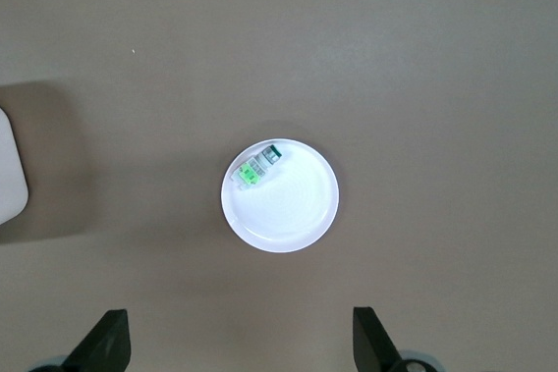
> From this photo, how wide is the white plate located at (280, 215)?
0.185 m
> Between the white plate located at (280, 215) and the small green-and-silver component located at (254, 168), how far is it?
0.094 m
